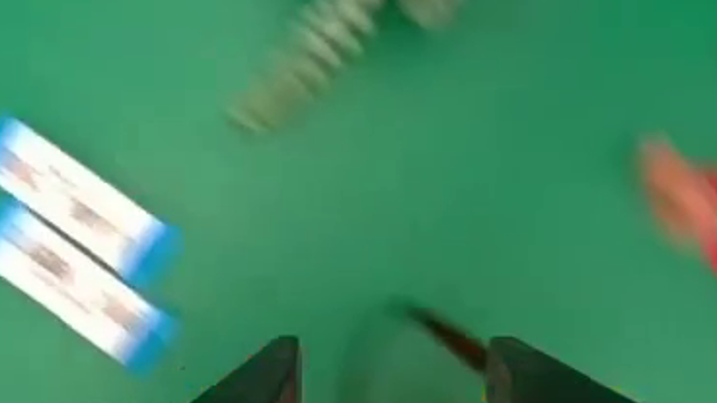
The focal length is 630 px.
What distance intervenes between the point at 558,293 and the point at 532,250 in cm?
2.6

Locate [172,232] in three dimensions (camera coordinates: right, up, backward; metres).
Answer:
(-0.090, -0.015, -0.299)

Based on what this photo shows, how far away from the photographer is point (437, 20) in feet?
1.14

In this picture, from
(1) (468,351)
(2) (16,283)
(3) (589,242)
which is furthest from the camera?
(3) (589,242)

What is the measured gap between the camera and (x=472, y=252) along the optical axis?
1.084 ft

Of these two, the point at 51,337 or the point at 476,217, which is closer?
the point at 51,337

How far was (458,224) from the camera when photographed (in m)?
0.33

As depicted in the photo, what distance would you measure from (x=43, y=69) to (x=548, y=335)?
28.6cm

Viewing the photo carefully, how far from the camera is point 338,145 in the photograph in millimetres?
324

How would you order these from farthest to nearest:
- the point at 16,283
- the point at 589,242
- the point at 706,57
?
the point at 706,57 → the point at 589,242 → the point at 16,283

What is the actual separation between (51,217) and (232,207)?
3.31 inches

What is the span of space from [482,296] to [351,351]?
0.07m

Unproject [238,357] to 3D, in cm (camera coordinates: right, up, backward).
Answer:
(-5.8, -7.5, -29.6)

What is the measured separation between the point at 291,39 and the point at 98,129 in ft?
0.35

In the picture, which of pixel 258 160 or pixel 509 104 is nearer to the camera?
pixel 258 160

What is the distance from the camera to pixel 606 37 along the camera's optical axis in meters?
0.37

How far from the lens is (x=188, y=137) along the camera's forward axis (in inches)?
12.13

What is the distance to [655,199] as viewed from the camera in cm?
35.6

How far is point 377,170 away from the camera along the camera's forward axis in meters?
0.33

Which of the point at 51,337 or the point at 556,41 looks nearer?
the point at 51,337

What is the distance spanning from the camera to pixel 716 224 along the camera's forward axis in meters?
0.36

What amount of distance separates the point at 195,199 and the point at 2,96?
0.337 ft

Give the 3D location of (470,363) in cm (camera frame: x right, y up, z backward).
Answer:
(5.7, -8.3, -32.0)
